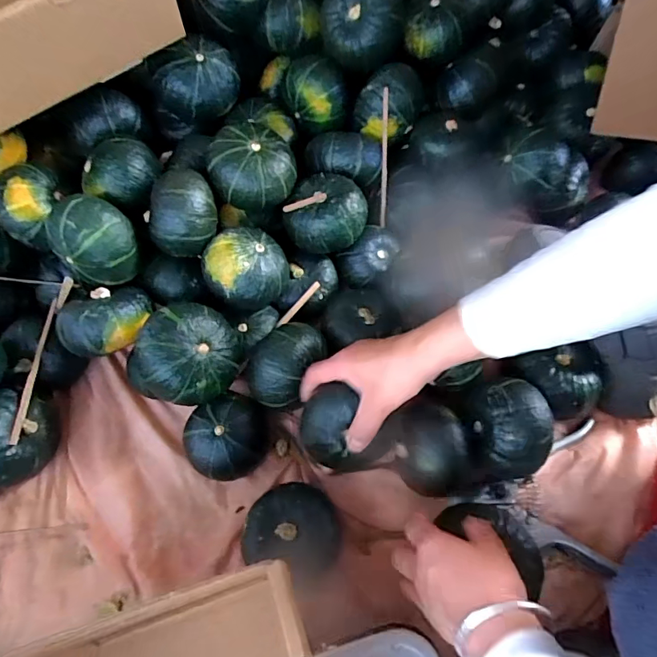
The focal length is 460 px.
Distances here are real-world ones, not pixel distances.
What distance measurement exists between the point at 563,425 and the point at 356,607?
29.3 centimetres

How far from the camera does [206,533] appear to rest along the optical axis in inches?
18.02

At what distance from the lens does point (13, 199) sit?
0.48 meters

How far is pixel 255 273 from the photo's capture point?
47.0 centimetres

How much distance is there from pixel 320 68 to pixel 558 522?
56.3cm

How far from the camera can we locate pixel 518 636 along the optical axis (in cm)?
27.4

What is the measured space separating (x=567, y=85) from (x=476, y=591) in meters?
0.67

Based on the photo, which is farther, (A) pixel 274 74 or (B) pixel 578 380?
(A) pixel 274 74

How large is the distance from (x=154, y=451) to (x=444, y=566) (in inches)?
12.60

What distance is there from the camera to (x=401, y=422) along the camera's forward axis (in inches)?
17.60

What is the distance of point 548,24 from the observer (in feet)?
2.22

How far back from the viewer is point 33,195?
484 mm

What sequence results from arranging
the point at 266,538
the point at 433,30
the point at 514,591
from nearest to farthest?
the point at 514,591, the point at 266,538, the point at 433,30

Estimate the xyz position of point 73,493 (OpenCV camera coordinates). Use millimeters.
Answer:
(-264, 171, 473)

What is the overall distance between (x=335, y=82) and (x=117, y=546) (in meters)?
0.56

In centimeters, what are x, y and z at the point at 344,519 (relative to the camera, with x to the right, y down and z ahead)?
(1.6, 19.6, 46.7)

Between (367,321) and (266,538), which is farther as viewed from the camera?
(367,321)

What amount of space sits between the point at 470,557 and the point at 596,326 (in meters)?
0.19

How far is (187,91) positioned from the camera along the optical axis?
518mm

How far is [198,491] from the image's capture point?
478 millimetres

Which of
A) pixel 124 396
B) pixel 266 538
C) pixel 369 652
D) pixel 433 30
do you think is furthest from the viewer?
pixel 433 30

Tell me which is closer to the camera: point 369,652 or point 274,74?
point 369,652

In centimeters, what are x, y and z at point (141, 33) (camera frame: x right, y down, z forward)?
(-18.3, -28.8, 44.6)
